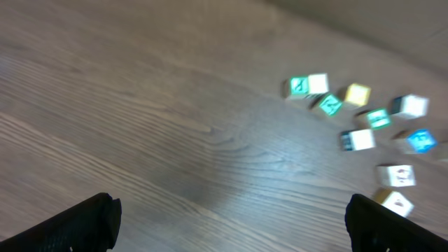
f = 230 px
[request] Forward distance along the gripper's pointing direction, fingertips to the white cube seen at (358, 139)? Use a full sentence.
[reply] The forward offset of the white cube seen at (358, 139) from the gripper's fingertips along the gripper's axis is 23.7 cm.
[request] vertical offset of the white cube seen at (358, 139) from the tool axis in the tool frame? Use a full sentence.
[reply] The up/down offset of the white cube seen at (358, 139) from the tool axis, in the tool frame, is 10.0 cm down.
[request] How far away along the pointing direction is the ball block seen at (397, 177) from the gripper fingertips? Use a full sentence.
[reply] In the gripper's forward direction, the gap from the tips to the ball block seen at (397, 177) measures 20.5 cm.
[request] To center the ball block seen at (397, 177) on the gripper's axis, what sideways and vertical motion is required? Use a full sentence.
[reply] The alignment correction needed for the ball block seen at (397, 177) in the gripper frame is 26.5 cm right and 14.8 cm down.
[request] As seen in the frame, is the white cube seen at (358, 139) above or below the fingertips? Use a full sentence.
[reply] The white cube seen at (358, 139) appears above the fingertips in the frame.
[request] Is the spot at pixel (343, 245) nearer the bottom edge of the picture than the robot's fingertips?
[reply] Yes.
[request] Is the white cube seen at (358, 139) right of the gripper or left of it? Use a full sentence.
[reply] In the photo, the white cube seen at (358, 139) is found to the right of the gripper.
